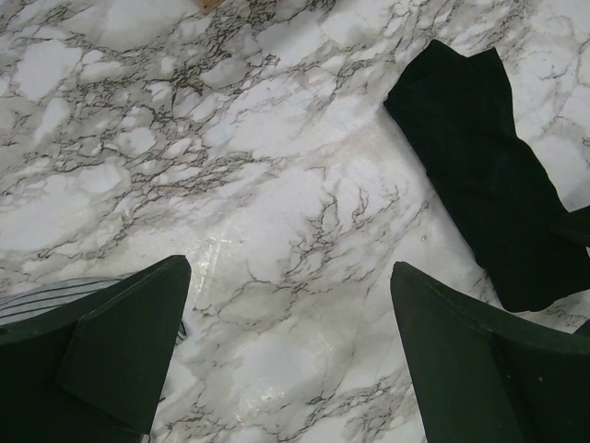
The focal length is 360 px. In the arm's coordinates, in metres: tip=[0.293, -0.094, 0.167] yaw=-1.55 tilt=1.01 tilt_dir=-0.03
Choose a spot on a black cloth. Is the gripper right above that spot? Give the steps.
Black cloth: pixel (449, 101)
Spot straight below the gripper: (275, 273)
Gap right in the picture ≈ 0.142 m
Gap up in the picture ≈ 0.138 m
Picture right, in the arm's axes = (cos(yaw), sin(yaw)) = (cos(-1.55), sin(-1.55)) = (0.021, -1.000)
Picture up, in the arm's axes = (-sin(yaw), cos(yaw)) = (1.000, 0.021)
Move = gap right * picture right + gap up * picture up = 0.142 * (0.021, -1.000) + 0.138 * (1.000, 0.021) = (0.141, -0.139) m
Target = tip + move = (0.293, -0.094) + (0.141, -0.139) = (0.434, -0.233) m
Distance to move = sqrt(0.141^2 + (-0.139)^2) = 0.198 m
Lined up (within 0.02 m)? 0.198 >= 0.02, so no
